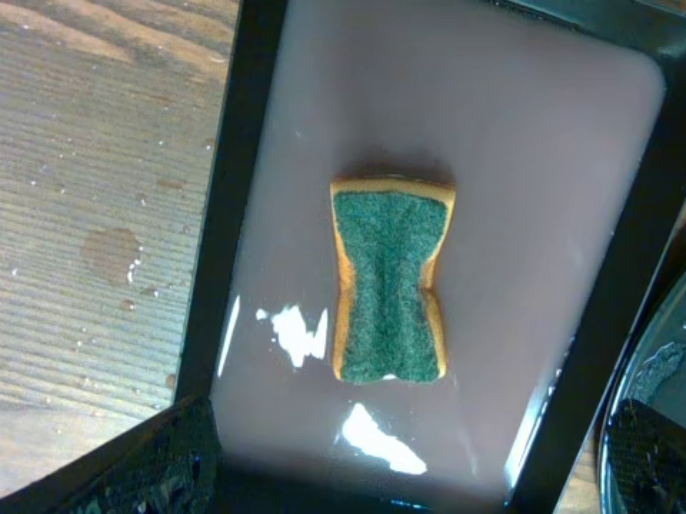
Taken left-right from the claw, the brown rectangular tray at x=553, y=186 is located seven centimetres right.
